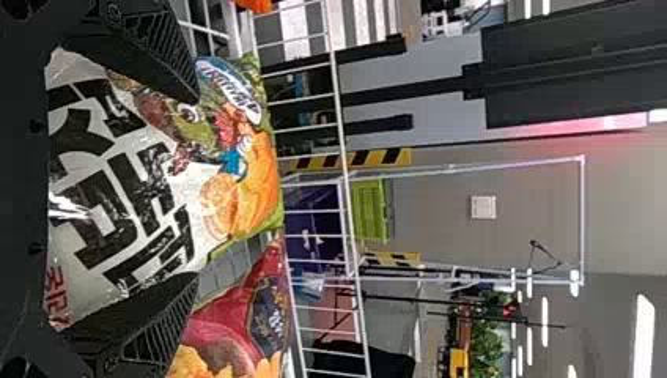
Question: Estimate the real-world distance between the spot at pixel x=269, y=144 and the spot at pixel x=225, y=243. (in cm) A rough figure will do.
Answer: 8 cm or so.

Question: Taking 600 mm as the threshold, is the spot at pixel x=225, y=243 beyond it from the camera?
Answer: No

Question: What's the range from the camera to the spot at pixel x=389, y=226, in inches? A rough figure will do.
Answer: Around 70 in.

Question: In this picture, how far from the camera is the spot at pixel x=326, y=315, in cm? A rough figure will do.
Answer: 267 cm.

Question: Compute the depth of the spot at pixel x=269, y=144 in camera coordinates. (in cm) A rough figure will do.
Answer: I'd say 27 cm.

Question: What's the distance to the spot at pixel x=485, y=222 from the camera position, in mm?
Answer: About 1849 mm.

